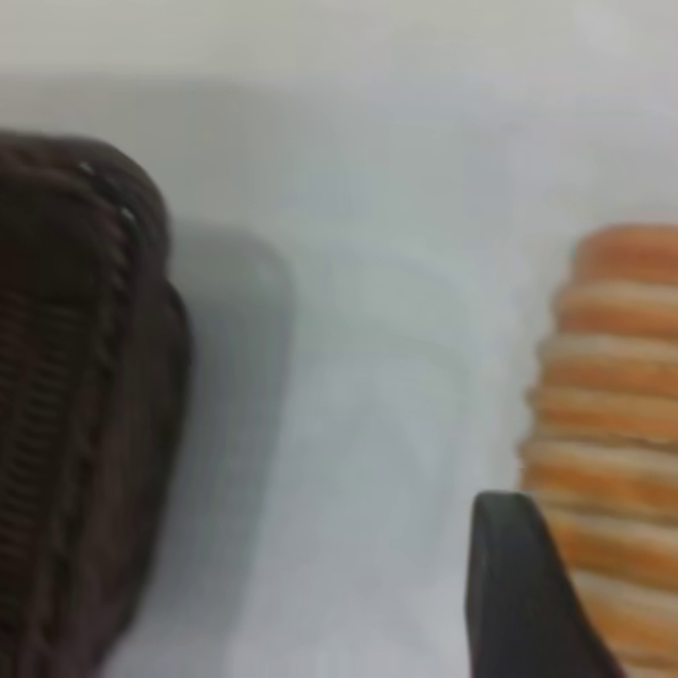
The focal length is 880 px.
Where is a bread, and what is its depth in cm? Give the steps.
Pixel: (602, 363)
Endpoints: (643, 394), (649, 341)
Apparent size = √((649 − 643)² + (394 − 341)²) = 53 px
Real size ≈ 1.5 cm
Depth = focal length × real size ÷ apparent size = 880 × 1.5 ÷ 53 = 24.9 cm
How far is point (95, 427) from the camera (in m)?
0.239
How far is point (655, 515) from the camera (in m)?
0.231
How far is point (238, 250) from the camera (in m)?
0.334
